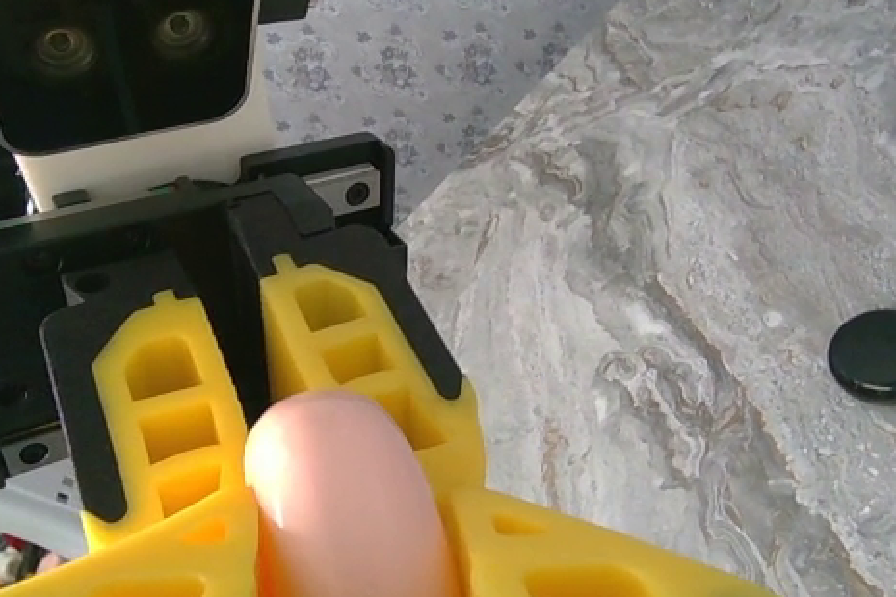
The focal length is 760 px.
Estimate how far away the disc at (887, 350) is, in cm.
38.0
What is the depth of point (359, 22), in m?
0.701
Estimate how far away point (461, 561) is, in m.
0.076
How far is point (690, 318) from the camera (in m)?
0.466
